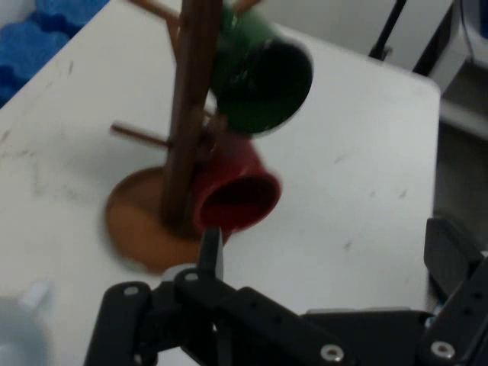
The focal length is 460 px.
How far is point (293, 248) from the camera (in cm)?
56.7
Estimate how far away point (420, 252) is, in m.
0.612
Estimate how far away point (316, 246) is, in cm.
57.9
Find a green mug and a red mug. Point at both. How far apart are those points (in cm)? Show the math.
Green mug: pixel (263, 72), depth ≈ 42.8 cm
Red mug: pixel (236, 194), depth ≈ 55.1 cm
Gap across the image ≈ 11.9 cm
Depth gap = 55.1 - 42.8 = 12.3 cm
Straight-line distance = sqrt(gap across the image^2 + depth gap^2) = sqrt(11.9^2 + 12.3^2) = 17.1 cm
